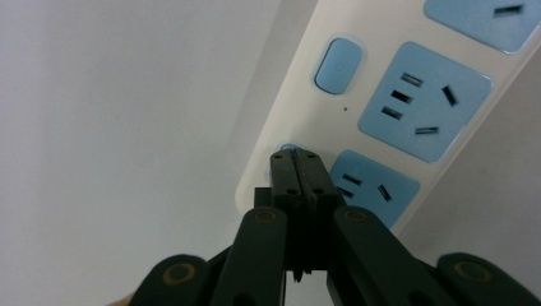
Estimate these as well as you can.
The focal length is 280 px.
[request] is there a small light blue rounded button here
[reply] Yes
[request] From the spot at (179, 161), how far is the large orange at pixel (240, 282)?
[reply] Not found
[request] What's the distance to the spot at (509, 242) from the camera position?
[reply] 14.1 centimetres
